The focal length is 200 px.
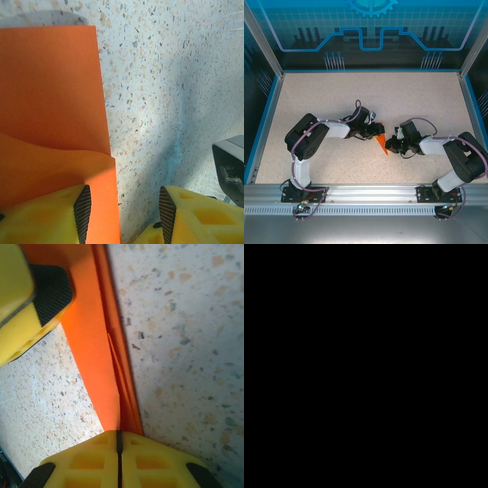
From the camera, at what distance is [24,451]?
264 millimetres

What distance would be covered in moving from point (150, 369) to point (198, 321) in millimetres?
25

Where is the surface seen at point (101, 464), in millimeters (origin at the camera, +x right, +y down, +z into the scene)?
(-7, 35, 69)

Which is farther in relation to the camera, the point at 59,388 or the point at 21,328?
the point at 59,388

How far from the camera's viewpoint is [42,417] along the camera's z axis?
17.7 cm

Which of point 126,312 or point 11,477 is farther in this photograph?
point 11,477

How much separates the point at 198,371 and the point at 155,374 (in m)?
0.02

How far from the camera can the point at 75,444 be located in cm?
14.2

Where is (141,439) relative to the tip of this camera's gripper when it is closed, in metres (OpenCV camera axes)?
(0.009, -0.006, -0.013)

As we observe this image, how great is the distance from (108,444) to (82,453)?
0.035 ft

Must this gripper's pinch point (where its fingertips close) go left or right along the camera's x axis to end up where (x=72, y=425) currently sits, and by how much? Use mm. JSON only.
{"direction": "left", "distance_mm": 34}

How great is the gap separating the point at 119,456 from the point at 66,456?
1.8 cm

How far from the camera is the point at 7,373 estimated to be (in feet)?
0.73

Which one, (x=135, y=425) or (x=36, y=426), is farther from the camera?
(x=36, y=426)

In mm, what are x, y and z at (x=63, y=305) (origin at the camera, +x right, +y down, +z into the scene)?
(-26, -27, 89)

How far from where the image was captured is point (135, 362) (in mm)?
81

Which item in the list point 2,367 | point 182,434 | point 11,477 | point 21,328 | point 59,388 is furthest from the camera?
point 11,477

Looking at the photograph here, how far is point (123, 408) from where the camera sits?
8.8cm

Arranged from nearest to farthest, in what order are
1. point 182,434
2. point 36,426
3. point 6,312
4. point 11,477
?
point 6,312
point 182,434
point 36,426
point 11,477

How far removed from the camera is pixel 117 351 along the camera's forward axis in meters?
0.08

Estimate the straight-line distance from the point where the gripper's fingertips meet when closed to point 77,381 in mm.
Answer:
45

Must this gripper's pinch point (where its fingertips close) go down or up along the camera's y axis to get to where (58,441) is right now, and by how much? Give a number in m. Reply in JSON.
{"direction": "down", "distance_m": 0.028}

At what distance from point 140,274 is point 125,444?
0.06m

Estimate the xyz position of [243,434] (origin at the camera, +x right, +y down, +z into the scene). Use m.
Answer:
(0.036, 0.020, 0.058)

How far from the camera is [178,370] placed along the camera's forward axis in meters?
0.07

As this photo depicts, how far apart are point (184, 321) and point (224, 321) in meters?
0.01

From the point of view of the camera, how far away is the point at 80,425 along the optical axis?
129 millimetres
